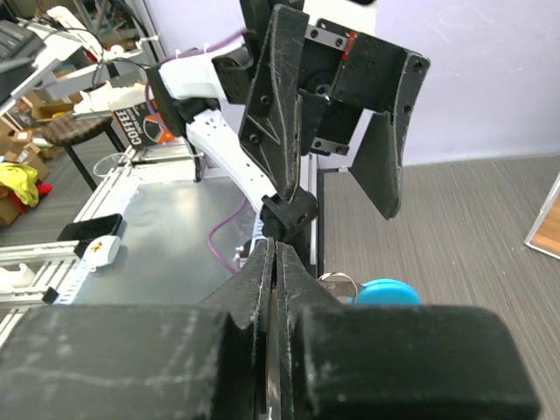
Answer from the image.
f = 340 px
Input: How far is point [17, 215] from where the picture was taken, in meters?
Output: About 2.26 m.
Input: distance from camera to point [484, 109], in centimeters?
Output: About 73 cm.
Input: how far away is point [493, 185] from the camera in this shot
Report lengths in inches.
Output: About 27 in.
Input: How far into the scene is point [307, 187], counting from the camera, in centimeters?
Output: About 75 cm.
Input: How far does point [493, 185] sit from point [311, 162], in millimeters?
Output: About 382 mm.
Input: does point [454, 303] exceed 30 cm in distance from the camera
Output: Yes.
